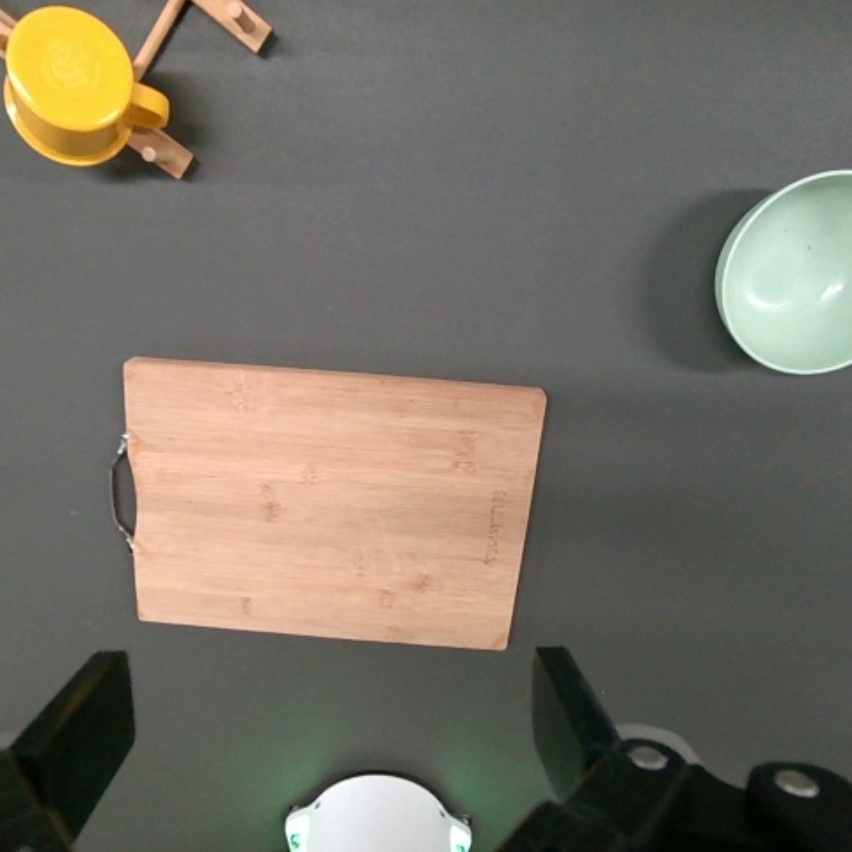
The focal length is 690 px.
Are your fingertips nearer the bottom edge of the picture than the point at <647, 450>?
Yes.
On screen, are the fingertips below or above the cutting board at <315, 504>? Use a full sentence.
The fingertips appear below the cutting board at <315, 504> in the photo.
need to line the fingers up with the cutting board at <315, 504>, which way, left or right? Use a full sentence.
Compared with the jaws, the cutting board at <315, 504> is off to the left.
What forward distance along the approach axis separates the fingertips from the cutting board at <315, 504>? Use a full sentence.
Only counting the approach direction, the cutting board at <315, 504> is forward of the fingertip plane by 15.9 inches.
